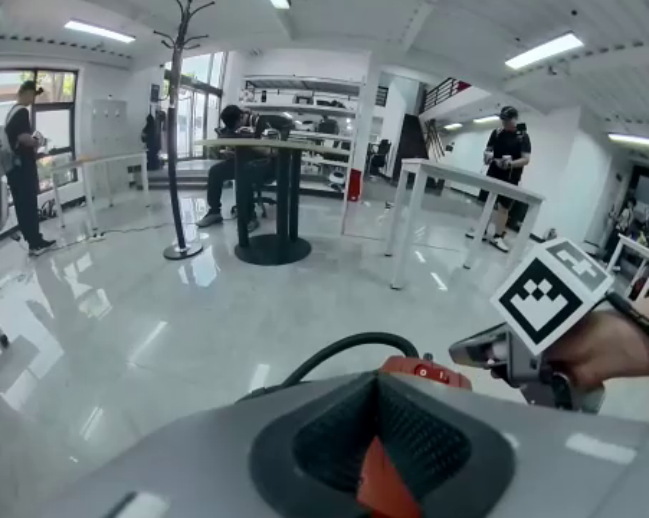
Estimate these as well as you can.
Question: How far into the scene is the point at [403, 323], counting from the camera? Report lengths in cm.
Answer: Approximately 95.7 centimetres.

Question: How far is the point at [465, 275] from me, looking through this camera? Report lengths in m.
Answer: That's 1.428 metres.

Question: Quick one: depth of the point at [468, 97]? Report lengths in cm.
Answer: Roughly 348.3 centimetres.

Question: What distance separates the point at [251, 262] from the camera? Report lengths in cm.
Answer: Roughly 140.9 centimetres from the viewpoint.

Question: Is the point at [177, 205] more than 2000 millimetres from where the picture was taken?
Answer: No.

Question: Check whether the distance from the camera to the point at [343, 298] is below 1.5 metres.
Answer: Yes.

